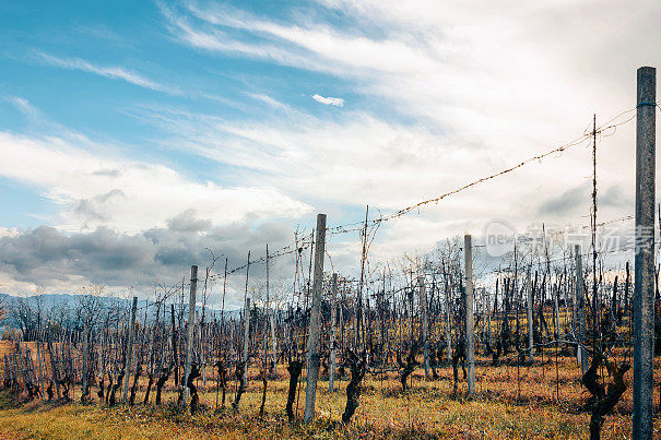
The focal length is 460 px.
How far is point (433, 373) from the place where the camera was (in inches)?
993

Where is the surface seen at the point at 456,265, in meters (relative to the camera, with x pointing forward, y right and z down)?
(28.64, 7.48, 2.84)

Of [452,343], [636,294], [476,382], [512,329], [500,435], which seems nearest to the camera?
[636,294]

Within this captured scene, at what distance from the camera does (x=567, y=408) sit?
1373 centimetres

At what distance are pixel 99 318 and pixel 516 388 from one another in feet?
121

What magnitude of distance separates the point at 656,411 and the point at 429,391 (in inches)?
302

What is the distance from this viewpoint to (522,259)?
3349cm

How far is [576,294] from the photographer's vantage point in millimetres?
27754

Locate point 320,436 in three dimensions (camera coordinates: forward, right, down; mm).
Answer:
(10442, -244, 4977)

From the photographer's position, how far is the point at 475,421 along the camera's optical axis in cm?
1171

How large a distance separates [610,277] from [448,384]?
1066 inches

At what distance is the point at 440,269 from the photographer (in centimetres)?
2886

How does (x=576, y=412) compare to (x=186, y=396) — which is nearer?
(x=576, y=412)

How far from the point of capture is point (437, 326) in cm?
3967

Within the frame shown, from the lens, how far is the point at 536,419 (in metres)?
11.9

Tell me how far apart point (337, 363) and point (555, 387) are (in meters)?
18.0

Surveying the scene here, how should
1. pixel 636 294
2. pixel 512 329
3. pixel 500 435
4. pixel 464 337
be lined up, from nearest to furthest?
pixel 636 294
pixel 500 435
pixel 464 337
pixel 512 329

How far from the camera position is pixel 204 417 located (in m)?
13.8

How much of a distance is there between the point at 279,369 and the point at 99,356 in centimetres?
1409

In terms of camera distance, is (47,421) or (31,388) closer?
(47,421)

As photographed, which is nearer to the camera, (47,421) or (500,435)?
(500,435)

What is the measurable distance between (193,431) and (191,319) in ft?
19.2

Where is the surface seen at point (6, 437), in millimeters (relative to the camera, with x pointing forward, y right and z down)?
(14853, -11254, 7556)
